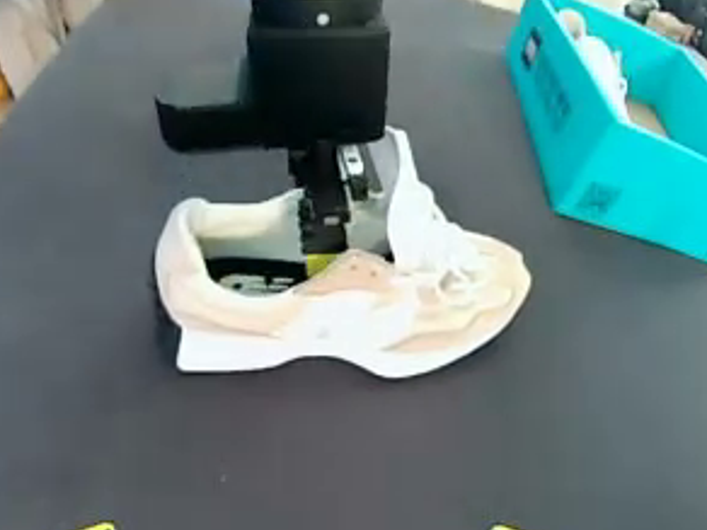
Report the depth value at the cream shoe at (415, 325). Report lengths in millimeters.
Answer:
353 millimeters
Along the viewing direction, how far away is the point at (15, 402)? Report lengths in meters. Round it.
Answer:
0.31 meters
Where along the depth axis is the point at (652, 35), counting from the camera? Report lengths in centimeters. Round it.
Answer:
67 centimeters
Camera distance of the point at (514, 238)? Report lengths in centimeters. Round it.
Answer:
50 centimeters
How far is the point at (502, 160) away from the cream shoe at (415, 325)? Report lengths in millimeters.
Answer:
305 millimeters
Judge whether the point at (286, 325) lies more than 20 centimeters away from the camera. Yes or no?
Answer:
yes
